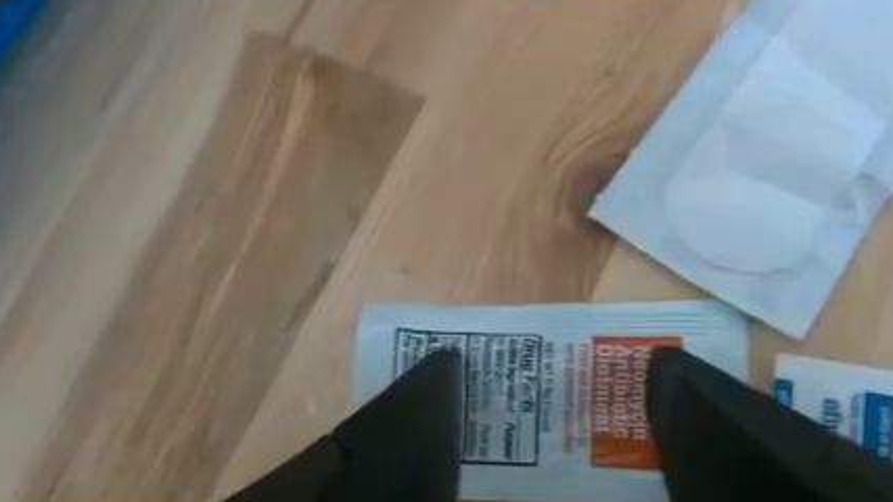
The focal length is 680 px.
Suppose the photo is turned upside down. Does the long white packet at (559, 444) end up nearer the bottom than the plain white packet at (762, 174)?
Answer:
no
Measured horizontally, which is nearer the left border of the photo: the plain white packet at (762, 174) or the long white packet at (559, 444)?
Answer:
the long white packet
Which horizontal direction in the camera image points from the long white packet at (559, 444) toward the plain white packet at (762, 174): right or left?
Answer:
right
